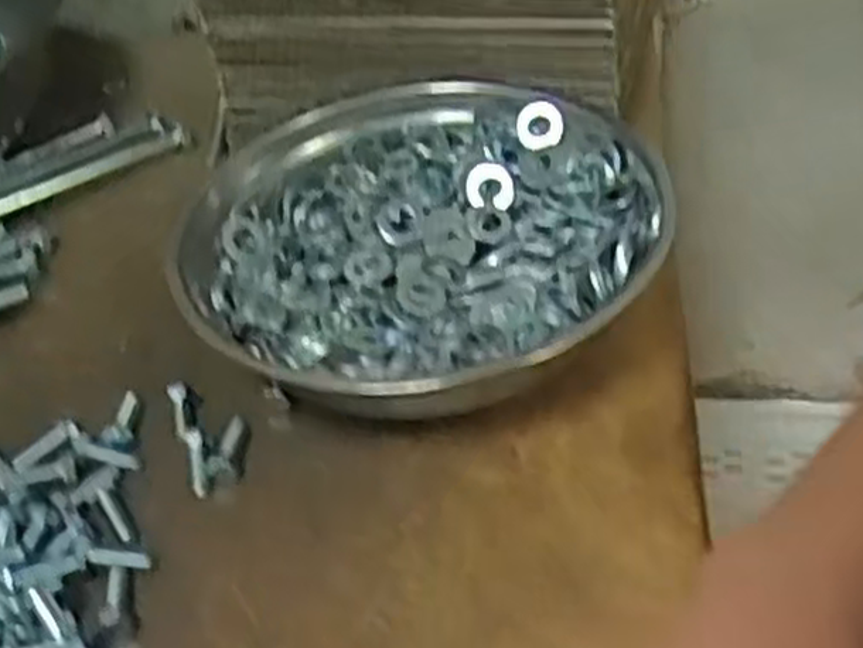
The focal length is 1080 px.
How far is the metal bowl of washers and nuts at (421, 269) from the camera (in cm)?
50.0
